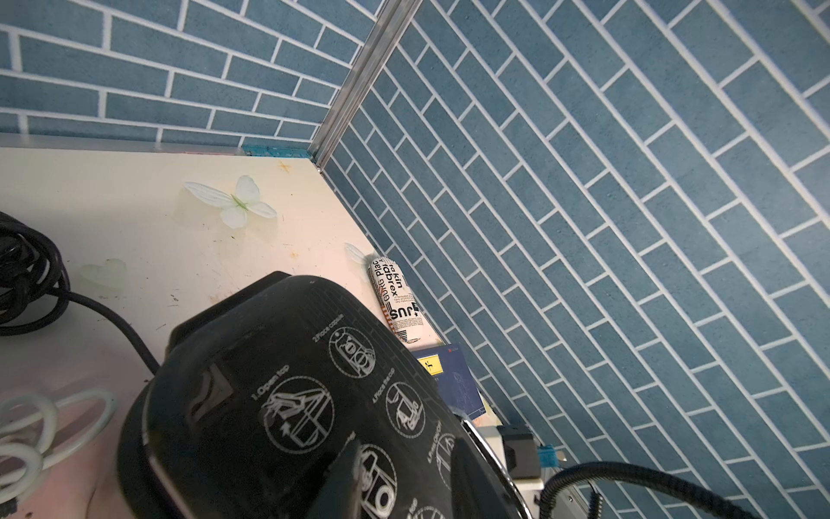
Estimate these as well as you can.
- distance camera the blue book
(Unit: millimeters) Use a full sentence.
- The range from the camera to the blue book is 529 mm.
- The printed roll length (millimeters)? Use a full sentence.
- The real-world length of the printed roll comes to approximately 153 mm.
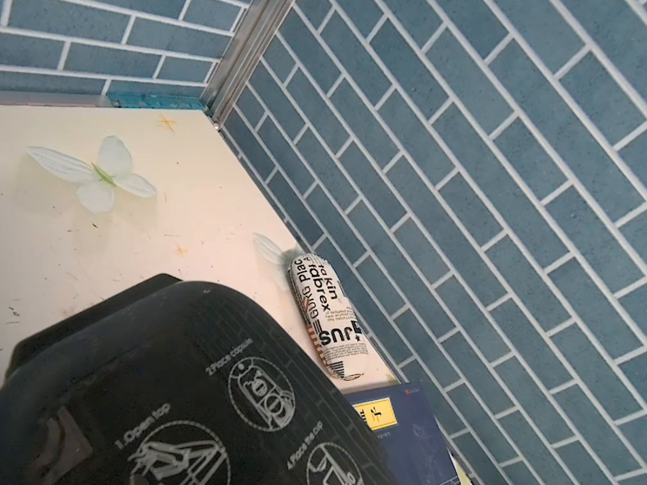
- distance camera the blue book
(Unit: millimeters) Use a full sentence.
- The range from the camera to the blue book is 527 mm.
